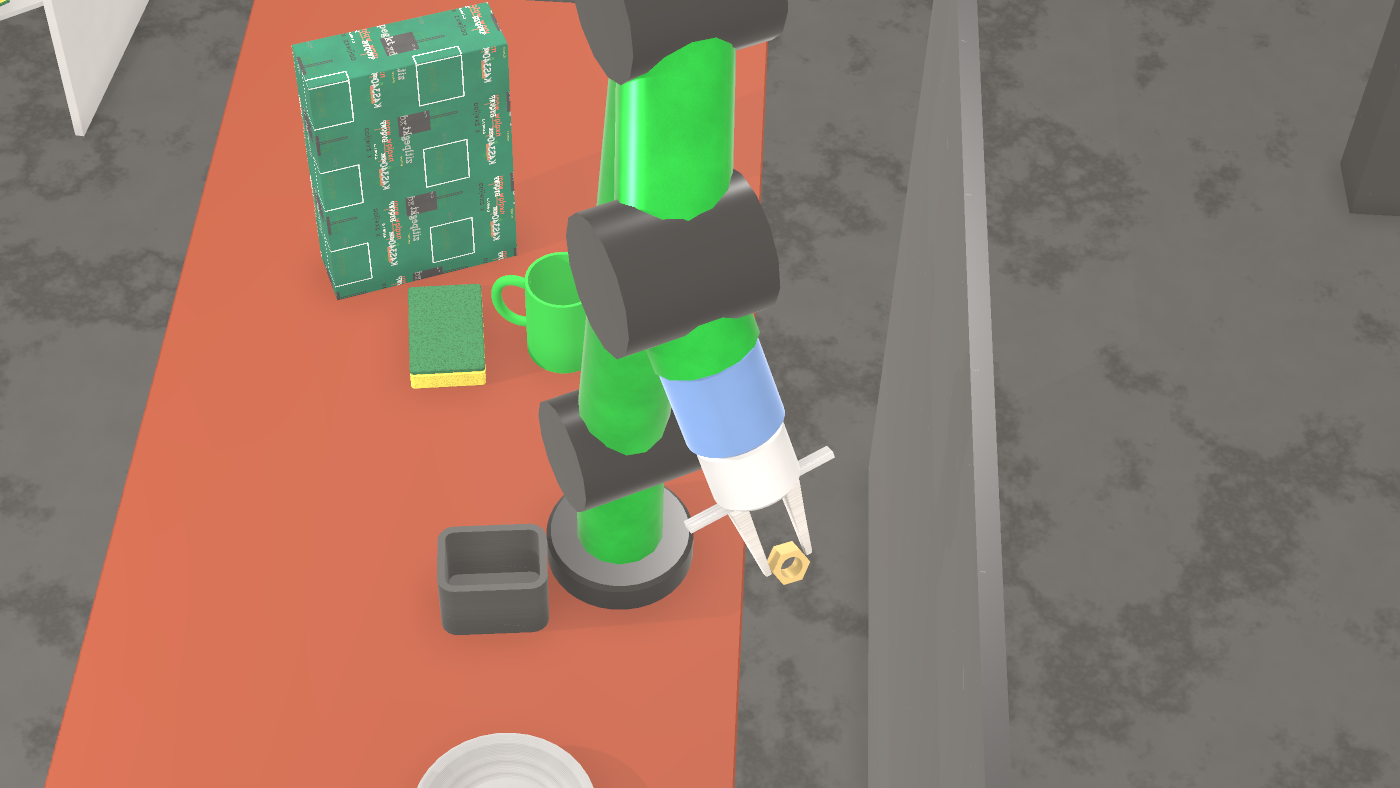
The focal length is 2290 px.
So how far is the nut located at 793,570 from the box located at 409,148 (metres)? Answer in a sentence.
I'd say 0.7 m.

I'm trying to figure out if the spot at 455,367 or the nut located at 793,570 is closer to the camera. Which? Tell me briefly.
The nut located at 793,570, I think.

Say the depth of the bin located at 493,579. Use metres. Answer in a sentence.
I'd estimate 2.1 m.

